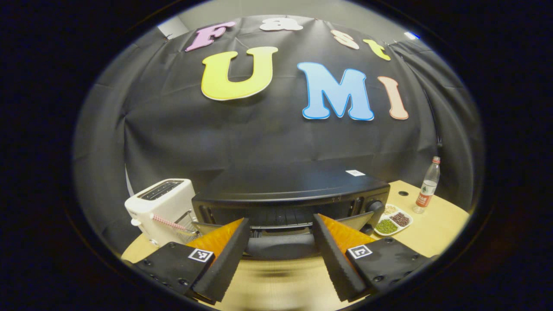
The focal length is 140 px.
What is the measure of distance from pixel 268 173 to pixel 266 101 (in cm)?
34.7

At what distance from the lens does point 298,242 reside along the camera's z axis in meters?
0.131

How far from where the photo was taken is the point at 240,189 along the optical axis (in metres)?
0.230

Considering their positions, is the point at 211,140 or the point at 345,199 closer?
the point at 345,199

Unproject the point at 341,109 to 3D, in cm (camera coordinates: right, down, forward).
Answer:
(28.6, -24.1, 52.5)

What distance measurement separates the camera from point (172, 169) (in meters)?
0.516

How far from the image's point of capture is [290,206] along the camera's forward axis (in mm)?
189

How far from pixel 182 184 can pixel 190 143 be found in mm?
249

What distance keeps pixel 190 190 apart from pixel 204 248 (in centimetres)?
36.9

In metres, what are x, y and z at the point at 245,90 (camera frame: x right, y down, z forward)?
(-0.127, -0.307, 0.483)

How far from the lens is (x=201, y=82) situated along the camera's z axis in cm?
46.0

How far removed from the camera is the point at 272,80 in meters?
0.490

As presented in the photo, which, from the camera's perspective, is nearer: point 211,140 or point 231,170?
point 231,170

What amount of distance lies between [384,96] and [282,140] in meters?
0.664

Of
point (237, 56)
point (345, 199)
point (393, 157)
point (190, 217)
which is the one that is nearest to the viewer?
point (345, 199)

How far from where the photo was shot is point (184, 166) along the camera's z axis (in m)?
0.519

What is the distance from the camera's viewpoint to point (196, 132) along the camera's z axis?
19.68 inches

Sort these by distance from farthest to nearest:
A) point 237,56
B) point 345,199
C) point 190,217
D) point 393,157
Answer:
point 393,157 > point 237,56 > point 190,217 > point 345,199

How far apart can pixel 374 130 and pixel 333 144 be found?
0.255 metres

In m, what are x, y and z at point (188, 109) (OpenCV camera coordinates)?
(-0.386, -0.241, 0.475)

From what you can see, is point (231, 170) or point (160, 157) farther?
point (160, 157)

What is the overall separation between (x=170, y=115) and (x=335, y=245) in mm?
725

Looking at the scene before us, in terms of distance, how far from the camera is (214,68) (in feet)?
1.488
